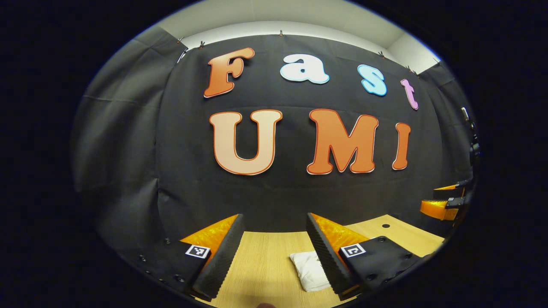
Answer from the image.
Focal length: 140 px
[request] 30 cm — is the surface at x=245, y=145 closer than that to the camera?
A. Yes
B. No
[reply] B
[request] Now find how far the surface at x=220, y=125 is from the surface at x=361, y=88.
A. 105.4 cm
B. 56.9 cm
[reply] B
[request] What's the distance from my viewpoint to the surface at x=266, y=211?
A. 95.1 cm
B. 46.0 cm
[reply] B
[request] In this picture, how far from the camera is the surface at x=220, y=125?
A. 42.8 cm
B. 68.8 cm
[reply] A
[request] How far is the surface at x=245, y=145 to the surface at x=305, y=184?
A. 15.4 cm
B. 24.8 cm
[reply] B
